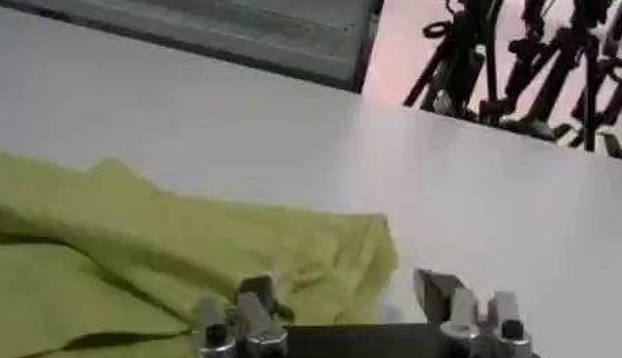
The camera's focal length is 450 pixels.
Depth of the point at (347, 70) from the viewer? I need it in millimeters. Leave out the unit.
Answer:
1013
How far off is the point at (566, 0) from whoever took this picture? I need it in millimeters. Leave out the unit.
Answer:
1110
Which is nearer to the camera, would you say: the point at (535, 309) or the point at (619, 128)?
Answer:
point at (535, 309)
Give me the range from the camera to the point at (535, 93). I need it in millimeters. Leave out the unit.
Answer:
1171
